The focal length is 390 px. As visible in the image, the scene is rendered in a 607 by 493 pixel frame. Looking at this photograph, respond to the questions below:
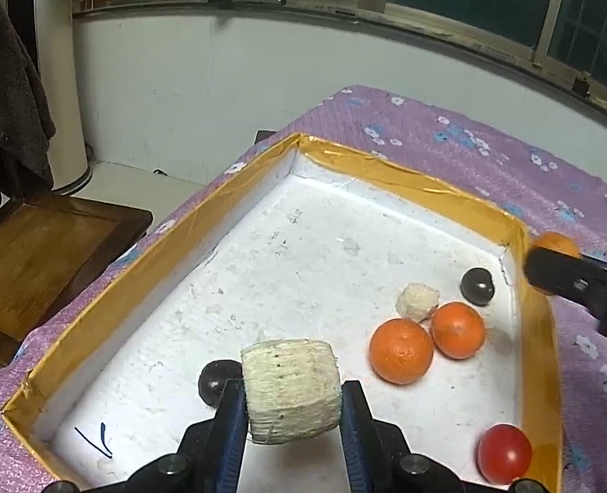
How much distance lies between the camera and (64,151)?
1.49 metres

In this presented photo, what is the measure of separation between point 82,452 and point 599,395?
323 millimetres

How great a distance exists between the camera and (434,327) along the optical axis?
210mm

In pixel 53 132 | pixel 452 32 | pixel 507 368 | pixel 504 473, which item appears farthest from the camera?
pixel 452 32

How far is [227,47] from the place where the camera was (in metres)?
1.30

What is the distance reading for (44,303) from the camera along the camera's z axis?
0.52 metres

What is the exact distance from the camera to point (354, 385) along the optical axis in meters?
0.11

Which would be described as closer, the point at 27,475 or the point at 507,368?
the point at 27,475

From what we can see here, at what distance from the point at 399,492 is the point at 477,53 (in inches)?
51.81

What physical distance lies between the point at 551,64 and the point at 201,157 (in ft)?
4.77

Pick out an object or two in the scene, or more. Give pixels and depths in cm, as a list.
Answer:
- shallow tray [162, 247]: 19.2 cm

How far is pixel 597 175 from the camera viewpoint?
107.4cm

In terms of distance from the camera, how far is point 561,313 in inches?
10.54

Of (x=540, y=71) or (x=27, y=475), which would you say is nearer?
(x=27, y=475)

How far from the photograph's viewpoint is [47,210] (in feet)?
2.32

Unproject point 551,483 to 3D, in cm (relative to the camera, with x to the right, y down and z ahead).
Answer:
(11.3, 10.1, 12.1)

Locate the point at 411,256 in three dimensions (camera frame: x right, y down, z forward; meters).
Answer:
(0.081, 0.007, 0.284)

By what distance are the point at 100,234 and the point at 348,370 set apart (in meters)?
0.64
